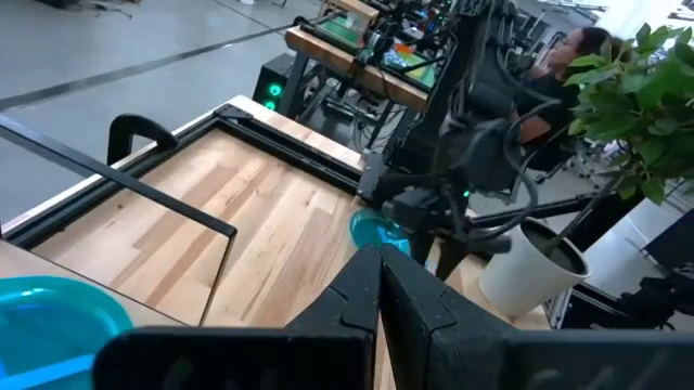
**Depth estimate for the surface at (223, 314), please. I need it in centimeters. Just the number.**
41

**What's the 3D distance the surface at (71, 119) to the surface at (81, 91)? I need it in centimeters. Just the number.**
35

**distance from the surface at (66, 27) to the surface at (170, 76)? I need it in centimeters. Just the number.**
83

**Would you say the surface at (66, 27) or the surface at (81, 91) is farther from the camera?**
surface at (66, 27)

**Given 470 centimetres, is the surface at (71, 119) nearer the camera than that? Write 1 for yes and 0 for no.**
1

